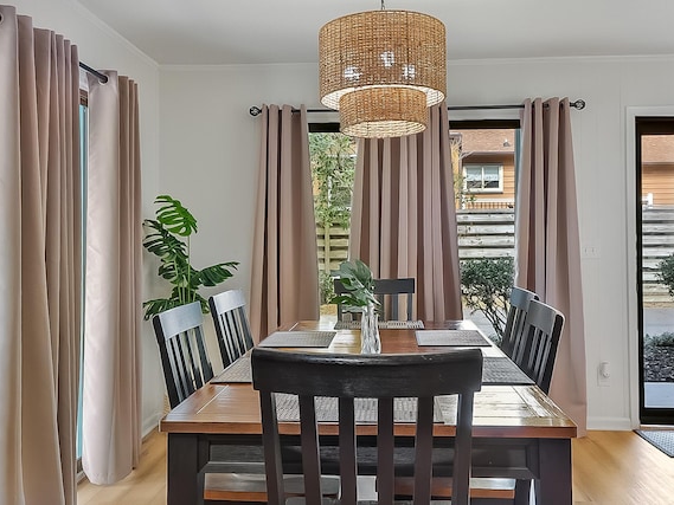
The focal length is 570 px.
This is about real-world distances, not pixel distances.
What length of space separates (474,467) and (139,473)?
2295 mm

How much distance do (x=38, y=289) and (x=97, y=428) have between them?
1018 millimetres

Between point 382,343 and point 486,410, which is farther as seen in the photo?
point 382,343

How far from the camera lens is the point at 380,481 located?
111 cm

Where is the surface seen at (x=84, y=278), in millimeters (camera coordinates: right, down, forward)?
(-1359, 140, 3097)

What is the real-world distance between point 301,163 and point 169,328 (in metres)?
2.18

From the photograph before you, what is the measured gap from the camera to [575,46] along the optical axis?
11.9 ft

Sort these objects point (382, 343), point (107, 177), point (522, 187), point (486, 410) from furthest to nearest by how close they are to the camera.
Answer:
point (522, 187) → point (107, 177) → point (382, 343) → point (486, 410)

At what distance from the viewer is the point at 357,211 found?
382cm

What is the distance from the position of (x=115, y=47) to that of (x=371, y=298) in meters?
2.35

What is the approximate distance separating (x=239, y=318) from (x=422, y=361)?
183cm

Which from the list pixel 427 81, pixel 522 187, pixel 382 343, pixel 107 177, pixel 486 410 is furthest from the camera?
pixel 522 187

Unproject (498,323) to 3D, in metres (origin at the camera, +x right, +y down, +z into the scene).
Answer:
(1.14, 0.50, 4.04)

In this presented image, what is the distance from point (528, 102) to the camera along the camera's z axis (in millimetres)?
3731

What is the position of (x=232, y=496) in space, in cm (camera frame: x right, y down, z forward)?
(-32, 74, 175)

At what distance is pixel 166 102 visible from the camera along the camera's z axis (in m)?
4.06

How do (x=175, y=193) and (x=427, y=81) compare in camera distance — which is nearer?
(x=427, y=81)

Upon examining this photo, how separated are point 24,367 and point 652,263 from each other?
3.80 metres

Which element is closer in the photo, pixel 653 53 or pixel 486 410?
pixel 486 410

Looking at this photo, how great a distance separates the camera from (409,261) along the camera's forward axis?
12.3ft

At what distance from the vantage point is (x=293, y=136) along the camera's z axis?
3.88 m

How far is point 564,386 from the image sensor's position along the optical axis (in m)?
3.71

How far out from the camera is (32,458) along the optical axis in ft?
7.42
